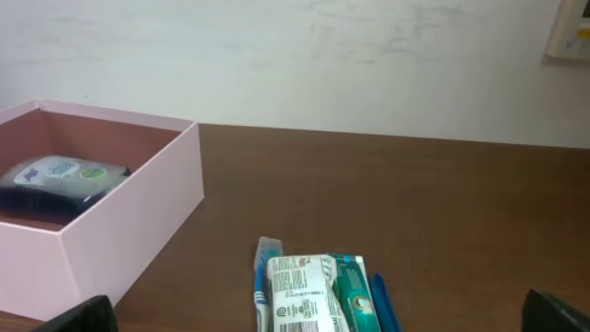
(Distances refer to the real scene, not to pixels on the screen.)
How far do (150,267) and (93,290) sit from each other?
6.9 centimetres

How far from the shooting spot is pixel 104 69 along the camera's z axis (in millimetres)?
597

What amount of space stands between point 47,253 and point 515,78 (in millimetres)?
614

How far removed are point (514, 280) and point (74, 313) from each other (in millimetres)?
370

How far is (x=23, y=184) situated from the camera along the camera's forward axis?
0.368 metres

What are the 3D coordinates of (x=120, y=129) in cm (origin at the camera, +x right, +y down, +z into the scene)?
(-18.5, -3.9, 42.2)

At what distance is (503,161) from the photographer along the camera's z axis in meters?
0.566

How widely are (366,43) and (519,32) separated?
0.214 meters

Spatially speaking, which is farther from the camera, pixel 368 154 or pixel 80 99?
pixel 80 99

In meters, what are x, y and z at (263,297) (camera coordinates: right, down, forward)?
(-0.024, 0.101, 0.302)

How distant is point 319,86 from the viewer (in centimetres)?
59.5

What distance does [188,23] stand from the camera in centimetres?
56.0

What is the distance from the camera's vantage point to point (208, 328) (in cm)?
28.9

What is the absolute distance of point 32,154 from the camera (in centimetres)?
42.6

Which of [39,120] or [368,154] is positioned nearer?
[39,120]

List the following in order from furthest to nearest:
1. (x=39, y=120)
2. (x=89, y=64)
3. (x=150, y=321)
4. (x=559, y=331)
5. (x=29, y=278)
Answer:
(x=89, y=64)
(x=39, y=120)
(x=150, y=321)
(x=29, y=278)
(x=559, y=331)

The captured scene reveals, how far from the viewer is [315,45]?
56.6cm

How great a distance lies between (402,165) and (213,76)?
0.306 meters

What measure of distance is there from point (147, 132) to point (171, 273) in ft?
0.523

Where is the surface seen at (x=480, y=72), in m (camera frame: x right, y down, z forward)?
(0.274, -0.139, 0.573)

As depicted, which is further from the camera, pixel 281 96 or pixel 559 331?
pixel 281 96

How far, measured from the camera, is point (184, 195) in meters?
0.390

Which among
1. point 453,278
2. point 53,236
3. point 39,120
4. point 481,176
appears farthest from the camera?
point 481,176
